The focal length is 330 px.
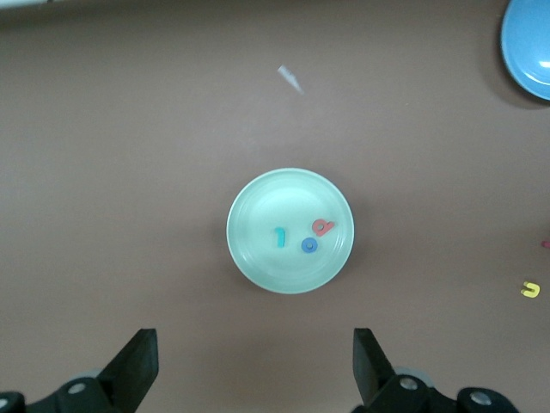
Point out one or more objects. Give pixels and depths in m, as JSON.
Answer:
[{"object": "green plate", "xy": [258, 258], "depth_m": 0.539}, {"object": "red letter", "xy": [324, 227], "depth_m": 0.533}]

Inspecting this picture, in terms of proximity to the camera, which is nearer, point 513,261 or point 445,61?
point 445,61

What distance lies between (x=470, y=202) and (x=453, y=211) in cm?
3.1

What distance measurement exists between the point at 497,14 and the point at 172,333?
2.379 feet

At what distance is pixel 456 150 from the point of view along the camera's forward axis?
1.730 feet

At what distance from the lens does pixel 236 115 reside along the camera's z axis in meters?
0.521

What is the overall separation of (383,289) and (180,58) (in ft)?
1.615

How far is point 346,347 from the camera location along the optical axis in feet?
1.869

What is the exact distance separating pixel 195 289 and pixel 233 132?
26.5 cm

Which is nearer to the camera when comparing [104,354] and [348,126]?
[348,126]

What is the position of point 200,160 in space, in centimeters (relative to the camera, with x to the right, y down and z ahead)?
(-12.2, -7.9, 52.9)

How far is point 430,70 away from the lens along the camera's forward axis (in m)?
0.512

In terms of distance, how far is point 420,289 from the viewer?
0.557 meters

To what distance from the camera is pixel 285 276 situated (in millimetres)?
541

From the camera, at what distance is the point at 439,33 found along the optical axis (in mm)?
505

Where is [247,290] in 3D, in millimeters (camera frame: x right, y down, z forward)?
(-50, 134, 558)

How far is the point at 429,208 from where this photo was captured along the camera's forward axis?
539 mm

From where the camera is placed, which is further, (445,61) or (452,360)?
(452,360)
